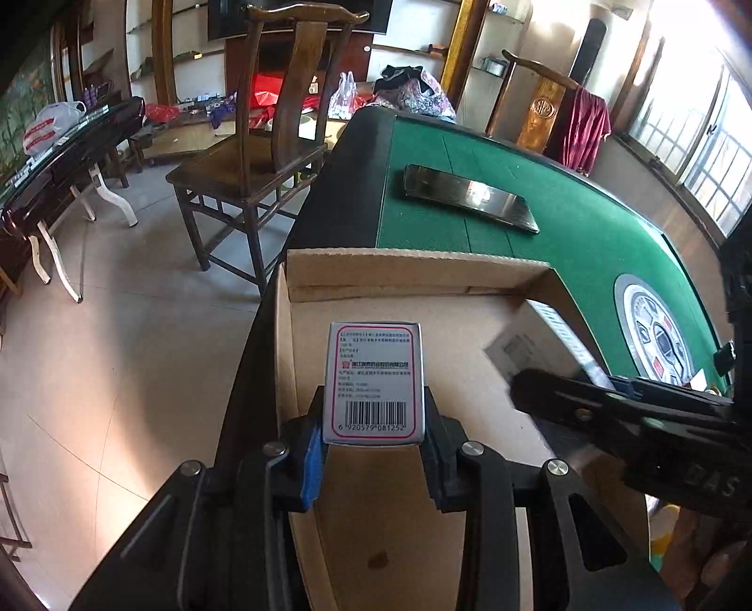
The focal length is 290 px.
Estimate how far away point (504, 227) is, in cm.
27.7
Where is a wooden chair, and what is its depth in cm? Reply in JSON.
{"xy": [263, 141], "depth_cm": 82.3}
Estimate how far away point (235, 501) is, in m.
0.054
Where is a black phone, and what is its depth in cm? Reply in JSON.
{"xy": [470, 198], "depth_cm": 28.3}
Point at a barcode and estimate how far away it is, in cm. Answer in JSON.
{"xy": [376, 413], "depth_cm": 9.3}
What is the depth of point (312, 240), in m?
0.216
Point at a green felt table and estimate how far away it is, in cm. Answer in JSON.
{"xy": [588, 245], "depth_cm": 30.4}
